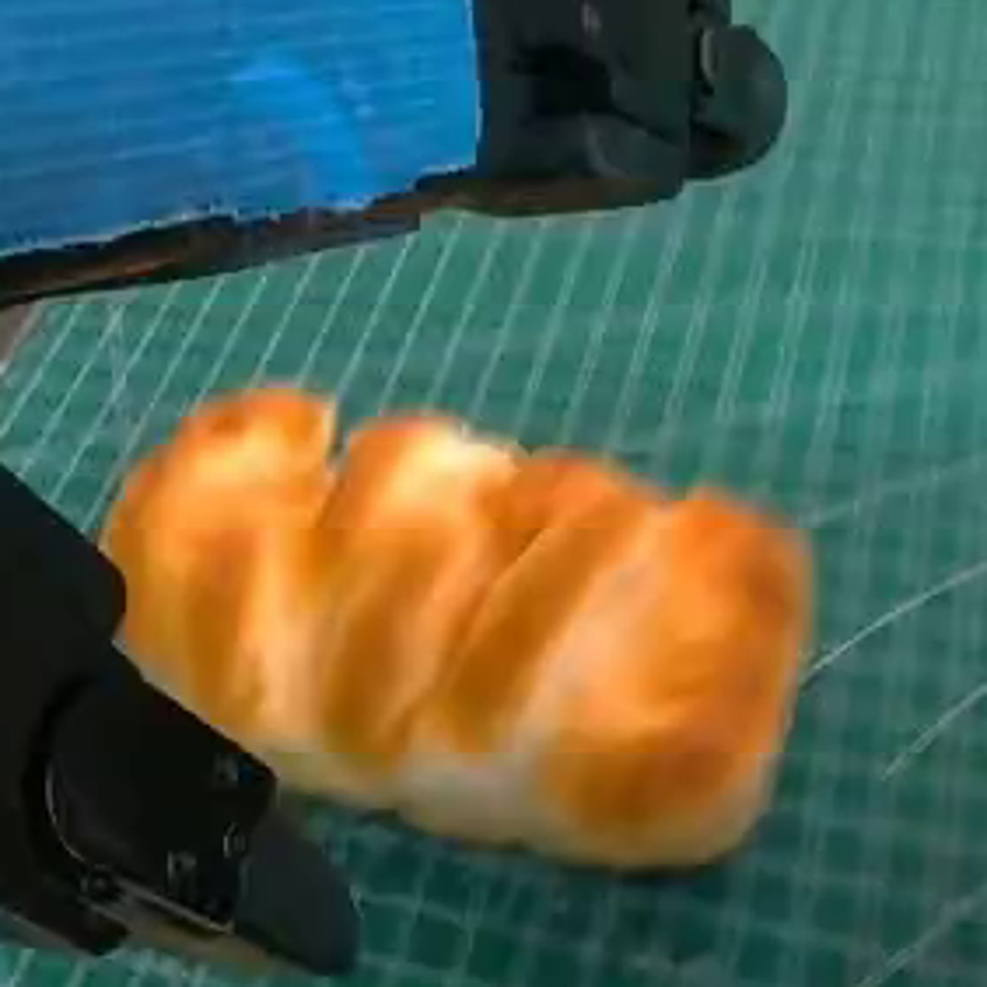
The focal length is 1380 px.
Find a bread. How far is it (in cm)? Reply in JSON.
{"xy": [470, 635], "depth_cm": 19.2}
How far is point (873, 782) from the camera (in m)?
0.213
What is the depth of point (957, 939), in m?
0.197
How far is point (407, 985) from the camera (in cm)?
20.4
